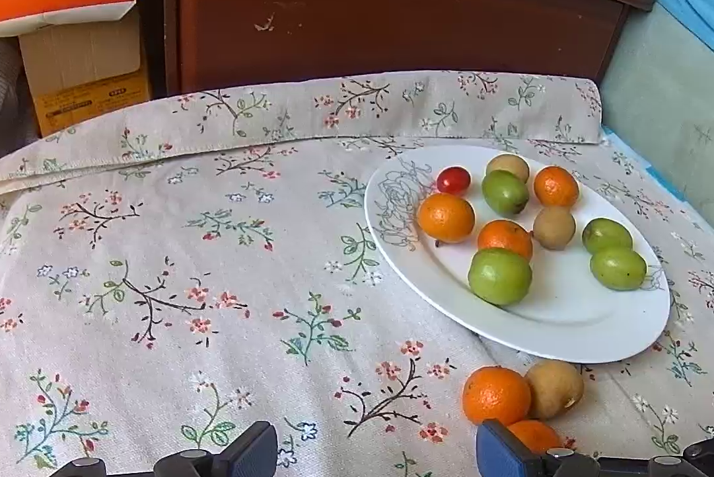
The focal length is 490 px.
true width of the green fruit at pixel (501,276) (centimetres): 3.2
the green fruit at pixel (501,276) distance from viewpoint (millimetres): 240
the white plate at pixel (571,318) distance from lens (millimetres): 258
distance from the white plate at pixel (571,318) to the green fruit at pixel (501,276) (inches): 2.1
